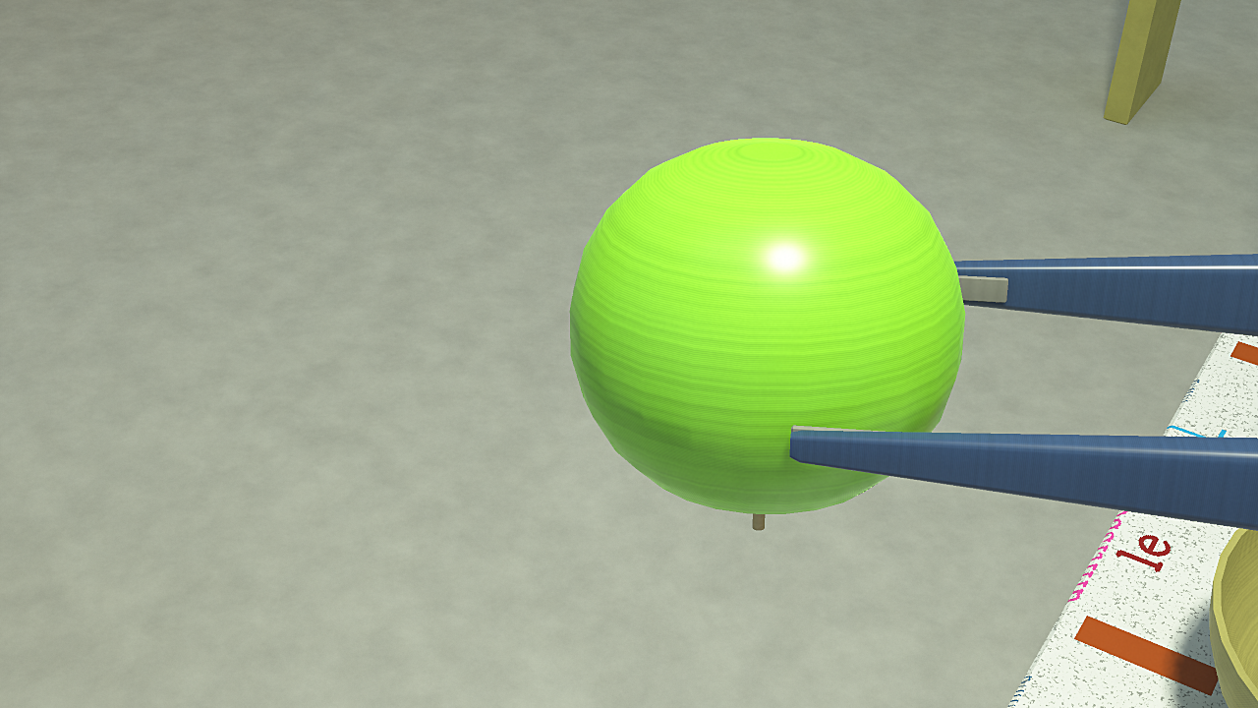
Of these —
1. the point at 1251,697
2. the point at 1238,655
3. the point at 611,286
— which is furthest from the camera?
the point at 1238,655

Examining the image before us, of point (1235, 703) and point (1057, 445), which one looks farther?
point (1235, 703)

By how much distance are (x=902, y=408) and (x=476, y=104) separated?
2608mm

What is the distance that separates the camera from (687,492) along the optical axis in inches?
11.94

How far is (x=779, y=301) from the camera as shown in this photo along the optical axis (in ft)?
0.92

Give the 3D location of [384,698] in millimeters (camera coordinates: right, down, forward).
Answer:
(-259, 365, 1731)

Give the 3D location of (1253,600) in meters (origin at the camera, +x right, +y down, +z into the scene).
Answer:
(0.258, 0.102, 0.673)

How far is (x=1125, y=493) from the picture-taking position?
26.9 cm

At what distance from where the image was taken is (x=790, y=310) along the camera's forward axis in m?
0.28

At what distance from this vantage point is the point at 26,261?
2394mm

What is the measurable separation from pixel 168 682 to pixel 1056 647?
4.134 ft

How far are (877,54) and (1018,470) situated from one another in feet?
9.42

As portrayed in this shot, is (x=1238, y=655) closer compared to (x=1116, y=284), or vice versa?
(x=1116, y=284)

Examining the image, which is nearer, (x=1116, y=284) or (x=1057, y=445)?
(x=1057, y=445)

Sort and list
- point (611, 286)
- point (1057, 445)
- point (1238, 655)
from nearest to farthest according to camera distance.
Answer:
1. point (1057, 445)
2. point (611, 286)
3. point (1238, 655)

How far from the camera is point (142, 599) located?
1839 mm

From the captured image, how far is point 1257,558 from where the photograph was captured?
0.67 meters

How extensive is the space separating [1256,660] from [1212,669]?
27mm

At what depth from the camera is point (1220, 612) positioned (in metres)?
0.62

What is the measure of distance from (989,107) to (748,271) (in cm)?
271.8

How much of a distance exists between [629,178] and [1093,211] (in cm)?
74.5

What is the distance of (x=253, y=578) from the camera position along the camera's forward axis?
1.87m

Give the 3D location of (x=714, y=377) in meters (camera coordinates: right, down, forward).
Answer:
(0.015, 0.004, 0.282)
